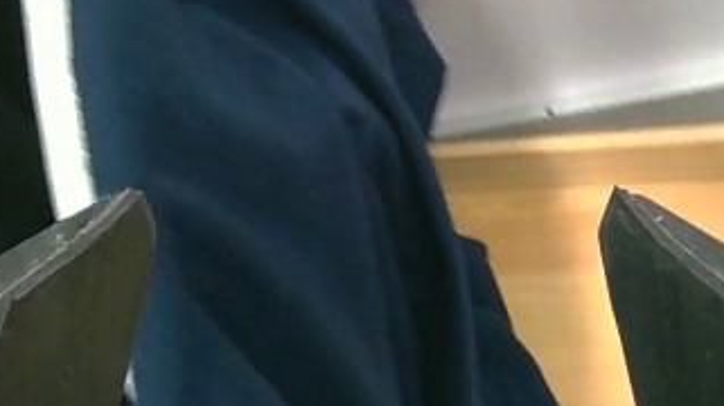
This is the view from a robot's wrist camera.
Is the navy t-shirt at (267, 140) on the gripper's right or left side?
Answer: Left, no doubt.
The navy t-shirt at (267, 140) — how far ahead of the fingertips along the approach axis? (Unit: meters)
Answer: Close to 0.074 m.
